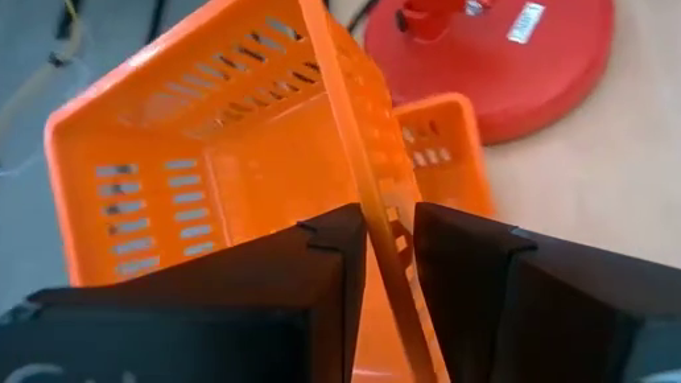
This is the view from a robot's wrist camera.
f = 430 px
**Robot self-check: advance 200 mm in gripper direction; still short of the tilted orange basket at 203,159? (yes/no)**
No

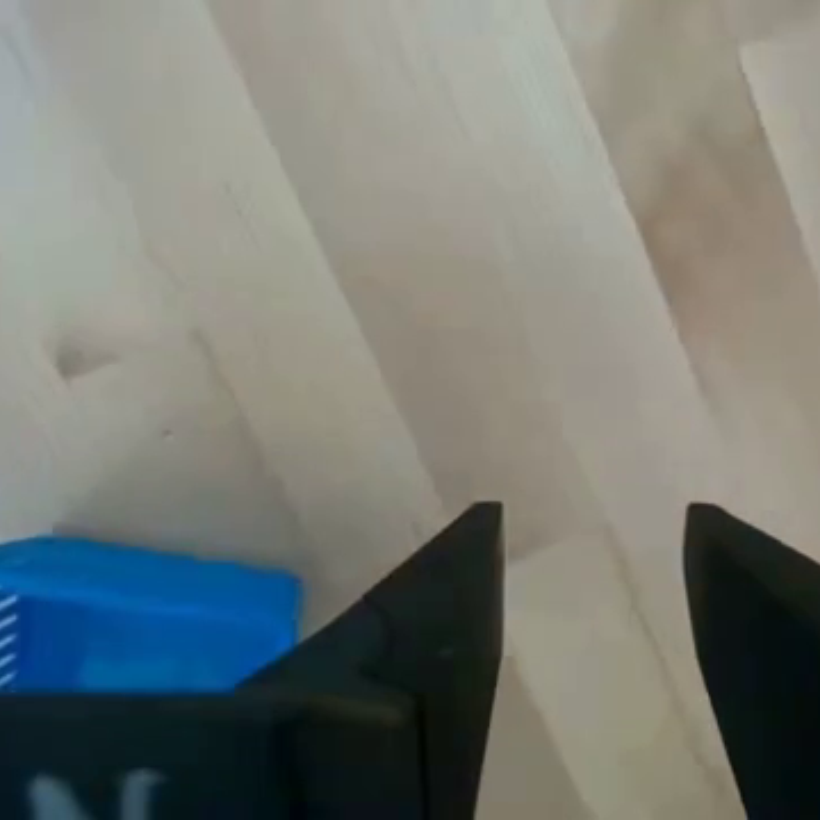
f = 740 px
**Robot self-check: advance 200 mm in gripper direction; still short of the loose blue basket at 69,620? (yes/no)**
No

